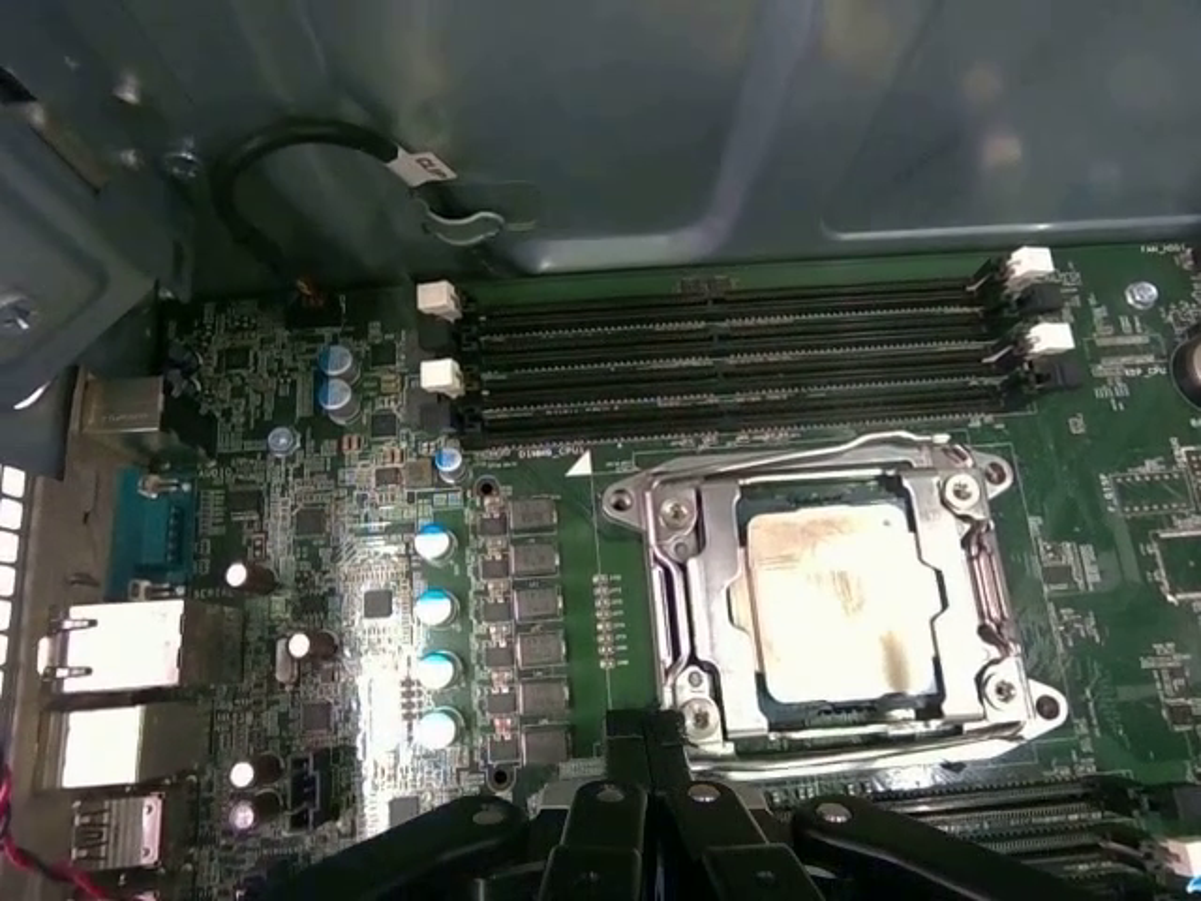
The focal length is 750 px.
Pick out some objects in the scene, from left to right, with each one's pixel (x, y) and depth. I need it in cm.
- black cable: [289, 132], 13.7 cm
- blue capacitor: [334, 361], 18.1 cm
- blue capacitor: [336, 398], 17.8 cm
- blue capacitor: [432, 543], 17.0 cm
- blue capacitor: [434, 609], 16.6 cm
- blue capacitor: [436, 671], 16.3 cm
- blue capacitor: [449, 462], 17.5 cm
- green motherboard: [479, 627], 17.3 cm
- black RAM slot: [532, 316], 19.0 cm
- black RAM slot: [637, 318], 19.2 cm
- black RAM slot: [646, 370], 18.9 cm
- black RAM slot: [648, 402], 18.8 cm
- black RAM slot: [719, 380], 18.9 cm
- black RAM slot: [820, 333], 19.3 cm
- black RAM slot: [881, 404], 18.8 cm
- black RAM slot: [1012, 821], 16.3 cm
- black RAM slot: [1049, 843], 16.1 cm
- black RAM slot: [1109, 793], 16.2 cm

